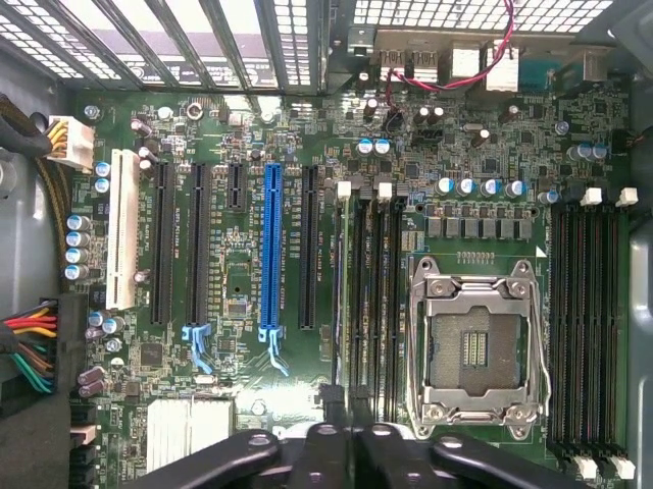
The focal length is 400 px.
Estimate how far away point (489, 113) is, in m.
0.233
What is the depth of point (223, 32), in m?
0.169
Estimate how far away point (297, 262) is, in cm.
22.9
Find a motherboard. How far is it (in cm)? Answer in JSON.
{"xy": [406, 252], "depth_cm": 23.0}
